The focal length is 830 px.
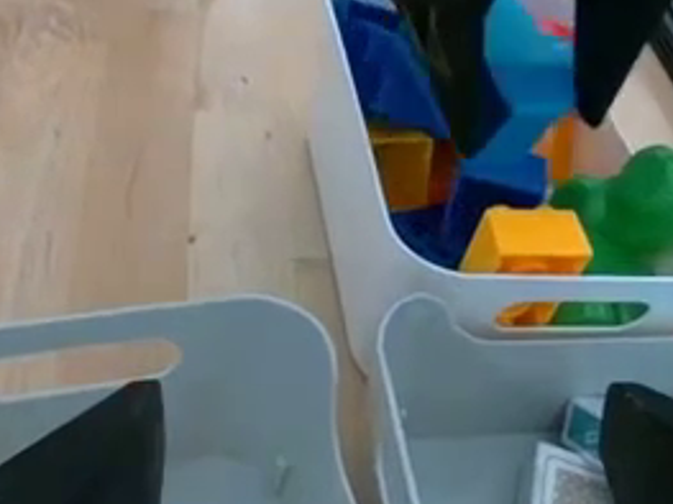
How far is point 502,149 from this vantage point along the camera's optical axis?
305 millimetres

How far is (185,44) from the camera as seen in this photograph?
45.7 cm

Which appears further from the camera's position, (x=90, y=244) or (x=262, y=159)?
(x=262, y=159)

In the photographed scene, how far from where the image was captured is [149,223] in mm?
360

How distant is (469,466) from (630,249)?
0.352 ft

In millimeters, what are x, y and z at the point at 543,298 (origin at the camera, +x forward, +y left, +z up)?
(271, -67, -15)

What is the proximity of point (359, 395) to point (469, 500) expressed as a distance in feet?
0.185

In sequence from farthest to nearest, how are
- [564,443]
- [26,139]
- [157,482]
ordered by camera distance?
[26,139] > [564,443] > [157,482]

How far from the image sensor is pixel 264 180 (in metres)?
0.394

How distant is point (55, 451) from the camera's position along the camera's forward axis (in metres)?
0.081

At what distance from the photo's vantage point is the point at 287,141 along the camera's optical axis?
0.417 meters

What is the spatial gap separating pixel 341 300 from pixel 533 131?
104mm

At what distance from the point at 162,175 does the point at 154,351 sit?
101 mm

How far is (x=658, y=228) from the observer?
1.038 feet

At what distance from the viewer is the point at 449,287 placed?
10.49 inches

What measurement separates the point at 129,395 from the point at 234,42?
0.394 m

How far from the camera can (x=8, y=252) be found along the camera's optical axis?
333 millimetres

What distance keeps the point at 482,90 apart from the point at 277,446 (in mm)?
141

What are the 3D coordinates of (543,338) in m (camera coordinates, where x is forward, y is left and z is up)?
(0.282, -0.070, -0.030)

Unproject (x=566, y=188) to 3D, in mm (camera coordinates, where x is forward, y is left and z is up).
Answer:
(336, -92, 26)

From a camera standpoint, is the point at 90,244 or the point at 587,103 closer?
the point at 587,103

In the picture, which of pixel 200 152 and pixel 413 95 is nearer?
pixel 413 95

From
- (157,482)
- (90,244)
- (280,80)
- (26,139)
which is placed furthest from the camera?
(280,80)
